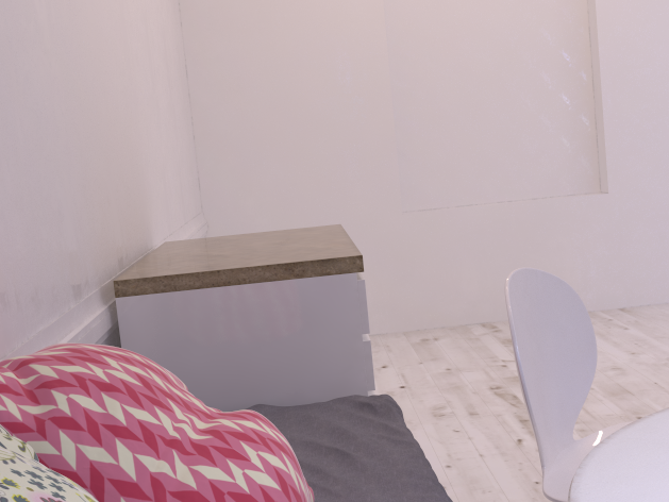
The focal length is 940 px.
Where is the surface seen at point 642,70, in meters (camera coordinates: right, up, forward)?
(1.81, 1.06, 5.48)

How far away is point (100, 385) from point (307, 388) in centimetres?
127

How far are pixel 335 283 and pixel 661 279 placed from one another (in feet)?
12.1

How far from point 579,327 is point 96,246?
1.26 meters

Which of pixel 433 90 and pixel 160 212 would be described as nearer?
pixel 160 212

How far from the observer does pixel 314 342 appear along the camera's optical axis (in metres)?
2.51

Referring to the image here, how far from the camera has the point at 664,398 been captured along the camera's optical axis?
3.78 metres

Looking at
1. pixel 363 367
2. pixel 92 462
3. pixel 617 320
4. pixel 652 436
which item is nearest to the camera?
pixel 92 462

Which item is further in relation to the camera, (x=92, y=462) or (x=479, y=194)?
(x=479, y=194)

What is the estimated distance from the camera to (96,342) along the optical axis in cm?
234

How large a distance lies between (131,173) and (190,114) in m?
2.27

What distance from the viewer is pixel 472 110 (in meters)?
5.60

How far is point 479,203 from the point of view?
223 inches

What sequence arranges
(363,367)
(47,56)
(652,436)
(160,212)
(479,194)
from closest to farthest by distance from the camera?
1. (652,436)
2. (47,56)
3. (363,367)
4. (160,212)
5. (479,194)

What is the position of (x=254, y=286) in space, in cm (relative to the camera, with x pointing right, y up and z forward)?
(-21, -9, 249)

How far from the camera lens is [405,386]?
14.3 feet

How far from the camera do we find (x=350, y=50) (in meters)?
5.39

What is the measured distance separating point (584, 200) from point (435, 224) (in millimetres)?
899

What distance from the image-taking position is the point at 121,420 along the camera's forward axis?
1.26 m

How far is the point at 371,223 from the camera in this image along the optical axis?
5505 mm

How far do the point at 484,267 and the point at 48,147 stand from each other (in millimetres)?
3789

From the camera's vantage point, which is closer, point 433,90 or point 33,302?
point 33,302

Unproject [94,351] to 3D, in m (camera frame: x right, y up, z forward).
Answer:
(-0.35, -0.15, 1.39)
